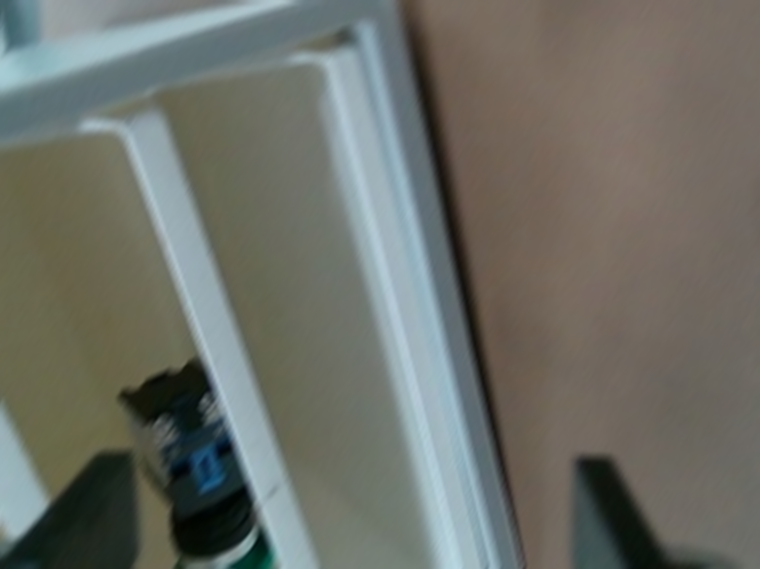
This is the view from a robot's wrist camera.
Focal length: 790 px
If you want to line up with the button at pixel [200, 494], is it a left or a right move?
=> From what I can see, left.
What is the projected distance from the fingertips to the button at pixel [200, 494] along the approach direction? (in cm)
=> 9.3 cm along the approach axis.
